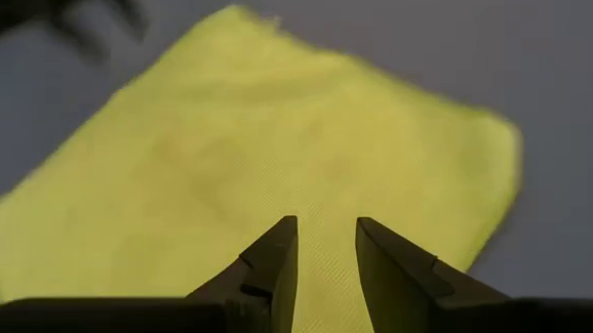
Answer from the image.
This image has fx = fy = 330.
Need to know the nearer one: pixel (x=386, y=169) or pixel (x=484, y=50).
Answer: pixel (x=386, y=169)
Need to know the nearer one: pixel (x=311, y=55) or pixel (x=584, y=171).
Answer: pixel (x=584, y=171)
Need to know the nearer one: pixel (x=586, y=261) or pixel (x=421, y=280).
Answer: pixel (x=421, y=280)
